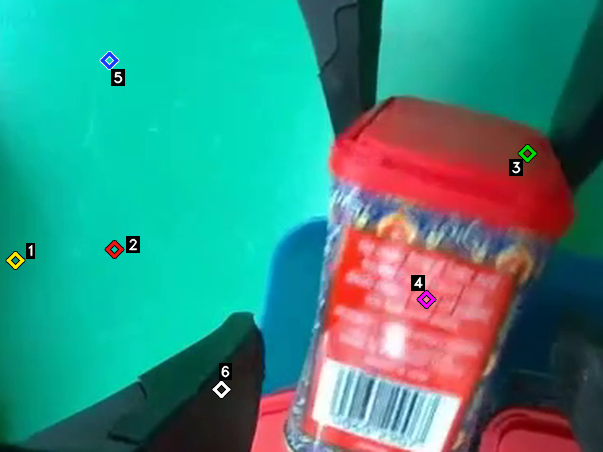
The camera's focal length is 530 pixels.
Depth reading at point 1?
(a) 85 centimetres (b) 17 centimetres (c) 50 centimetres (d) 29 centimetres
(d)
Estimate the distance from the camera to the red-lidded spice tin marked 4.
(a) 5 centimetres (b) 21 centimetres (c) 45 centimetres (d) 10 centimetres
(d)
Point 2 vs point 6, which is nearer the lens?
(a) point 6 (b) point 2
(a)
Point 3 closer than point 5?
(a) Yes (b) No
(a)
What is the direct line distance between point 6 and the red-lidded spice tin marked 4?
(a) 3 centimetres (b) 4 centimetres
(b)
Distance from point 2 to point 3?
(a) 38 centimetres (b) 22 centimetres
(b)
